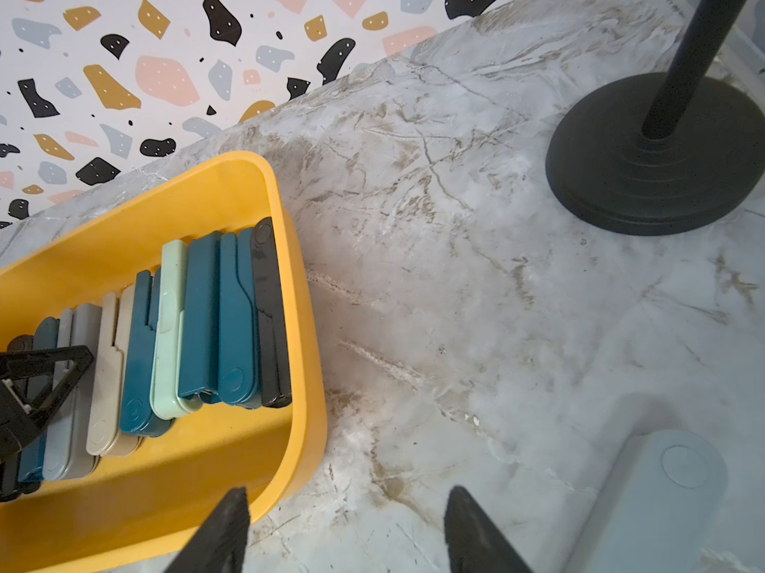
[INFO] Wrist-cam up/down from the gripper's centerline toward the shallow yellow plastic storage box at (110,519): down
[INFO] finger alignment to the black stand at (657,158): right by 18.9 cm and up by 6.9 cm
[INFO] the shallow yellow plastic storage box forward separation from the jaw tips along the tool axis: 11.3 cm
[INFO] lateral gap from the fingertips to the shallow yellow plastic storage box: left by 18.9 cm
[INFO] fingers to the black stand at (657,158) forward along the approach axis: 16.9 cm
